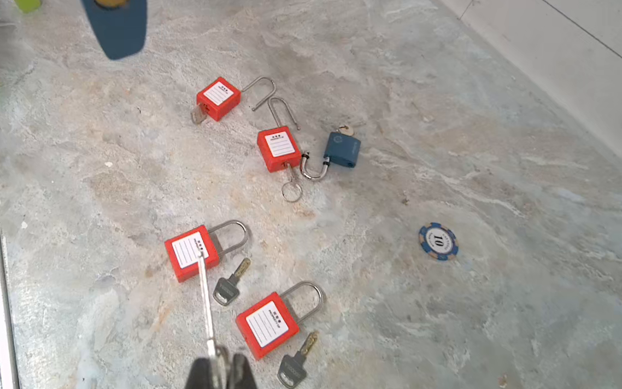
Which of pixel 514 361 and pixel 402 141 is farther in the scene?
pixel 402 141

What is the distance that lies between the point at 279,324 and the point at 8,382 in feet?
0.812

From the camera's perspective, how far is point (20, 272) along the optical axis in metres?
0.318

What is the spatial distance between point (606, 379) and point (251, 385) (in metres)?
0.459

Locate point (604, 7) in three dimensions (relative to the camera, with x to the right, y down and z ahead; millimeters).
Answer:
(345, -219, 557)

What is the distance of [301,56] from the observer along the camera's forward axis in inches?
21.77

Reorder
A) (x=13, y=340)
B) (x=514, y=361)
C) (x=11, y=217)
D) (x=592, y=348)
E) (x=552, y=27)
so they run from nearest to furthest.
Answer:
(x=13, y=340)
(x=11, y=217)
(x=514, y=361)
(x=592, y=348)
(x=552, y=27)

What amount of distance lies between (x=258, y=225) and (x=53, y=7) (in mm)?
468

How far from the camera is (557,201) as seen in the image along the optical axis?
0.526m

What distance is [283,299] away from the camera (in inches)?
15.06

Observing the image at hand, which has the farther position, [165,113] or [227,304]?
[165,113]

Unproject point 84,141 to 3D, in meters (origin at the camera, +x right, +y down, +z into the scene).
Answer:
(-0.277, -0.060, 0.400)

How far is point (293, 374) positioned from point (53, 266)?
0.836 feet

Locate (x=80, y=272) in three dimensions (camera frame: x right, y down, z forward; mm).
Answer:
(-232, 76, 335)

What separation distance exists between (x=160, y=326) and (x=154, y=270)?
0.052 m

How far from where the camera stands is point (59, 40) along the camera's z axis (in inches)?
18.14

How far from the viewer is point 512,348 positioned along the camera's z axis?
0.425m

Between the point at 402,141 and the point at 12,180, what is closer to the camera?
the point at 12,180

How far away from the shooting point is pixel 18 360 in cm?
28.9

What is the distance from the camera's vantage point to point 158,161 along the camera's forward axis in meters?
0.413

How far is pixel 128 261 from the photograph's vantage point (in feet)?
1.159

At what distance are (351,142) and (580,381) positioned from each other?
0.292 metres

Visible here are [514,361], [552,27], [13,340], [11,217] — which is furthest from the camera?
[552,27]
